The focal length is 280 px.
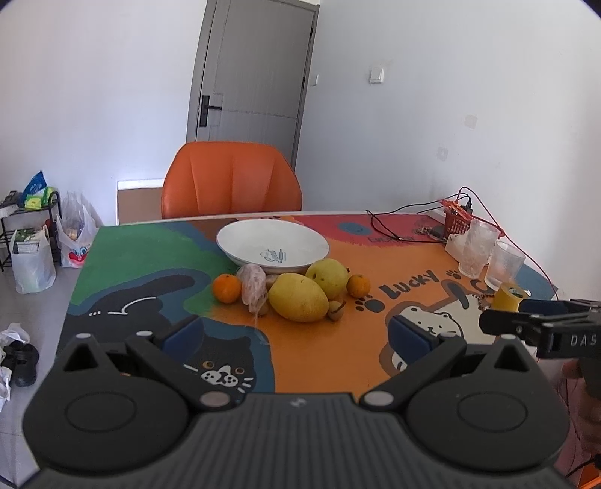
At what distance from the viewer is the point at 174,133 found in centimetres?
168.8

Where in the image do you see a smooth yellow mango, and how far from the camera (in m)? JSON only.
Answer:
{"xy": [298, 297], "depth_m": 0.341}

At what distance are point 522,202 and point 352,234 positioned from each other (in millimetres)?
669

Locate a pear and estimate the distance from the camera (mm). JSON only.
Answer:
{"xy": [327, 277], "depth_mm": 389}

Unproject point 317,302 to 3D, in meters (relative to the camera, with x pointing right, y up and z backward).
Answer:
(0.025, -0.065, -0.349)

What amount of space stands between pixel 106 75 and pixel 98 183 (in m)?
0.768

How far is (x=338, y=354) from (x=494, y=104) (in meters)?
1.067

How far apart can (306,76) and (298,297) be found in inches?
84.01

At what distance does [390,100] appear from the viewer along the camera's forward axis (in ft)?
4.044

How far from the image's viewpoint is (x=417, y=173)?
46.01 inches

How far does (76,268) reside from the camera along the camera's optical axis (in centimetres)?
145.7

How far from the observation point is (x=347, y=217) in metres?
0.817

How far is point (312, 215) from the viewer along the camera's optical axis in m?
0.780

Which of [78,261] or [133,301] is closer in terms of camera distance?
[133,301]

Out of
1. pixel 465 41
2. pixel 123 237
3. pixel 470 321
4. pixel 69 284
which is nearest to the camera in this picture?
pixel 470 321

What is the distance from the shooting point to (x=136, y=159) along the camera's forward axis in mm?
1634

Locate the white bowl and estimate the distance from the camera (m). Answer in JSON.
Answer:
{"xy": [273, 246], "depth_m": 0.546}

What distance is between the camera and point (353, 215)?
846 mm

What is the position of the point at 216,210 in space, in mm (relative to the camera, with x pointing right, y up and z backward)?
(-271, 136, -912)

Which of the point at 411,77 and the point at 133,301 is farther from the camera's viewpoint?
the point at 411,77
